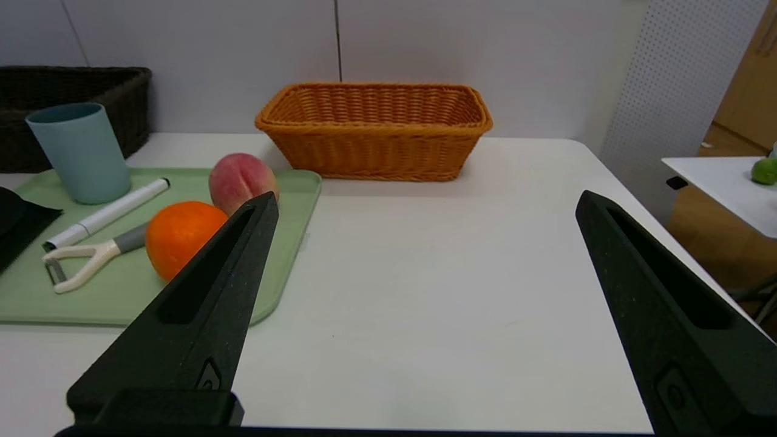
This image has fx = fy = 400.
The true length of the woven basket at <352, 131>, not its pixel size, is 25.7 cm.
